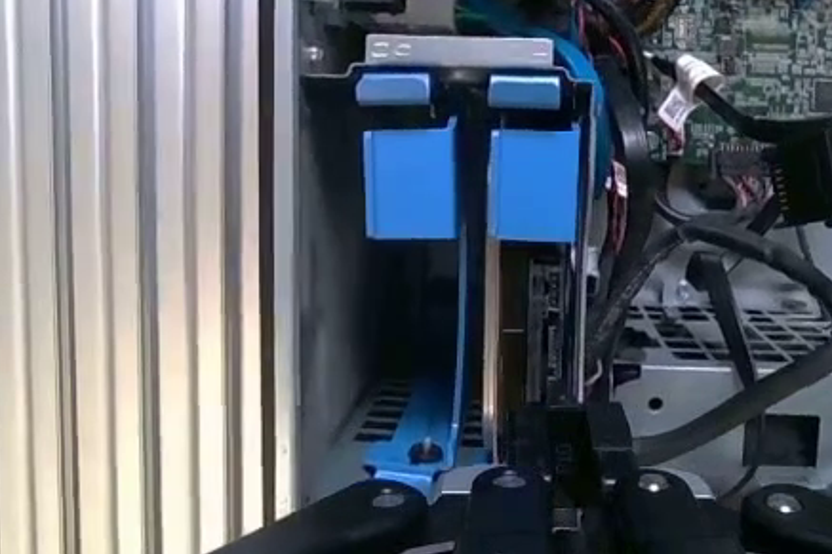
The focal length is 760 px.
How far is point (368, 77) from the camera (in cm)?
17.2
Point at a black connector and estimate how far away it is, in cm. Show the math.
Location: (817, 181)
Endpoints: (804, 137), (828, 219)
Apparent size = sqrt((828 - 804)**2 + (219 - 137)**2) = 85 px
True size ~ 1.3 cm
Distance from the camera = focal length * true size / apparent size = 760 * 1.3 / 85 = 11.6 cm
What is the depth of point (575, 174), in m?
0.177
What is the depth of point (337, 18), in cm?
18.9
